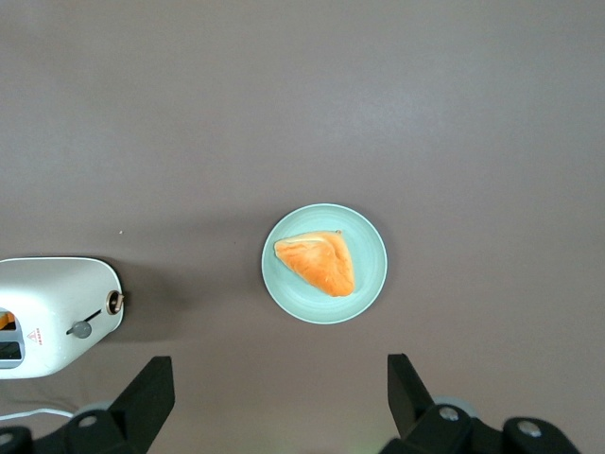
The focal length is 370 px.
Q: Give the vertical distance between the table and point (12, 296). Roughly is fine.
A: Its height is 0.16 m.
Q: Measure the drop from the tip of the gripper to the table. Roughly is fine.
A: The drop is 0.45 m.
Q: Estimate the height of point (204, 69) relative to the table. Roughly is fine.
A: Its height is 0.00 m.
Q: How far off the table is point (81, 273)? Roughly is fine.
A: It's 0.07 m up.
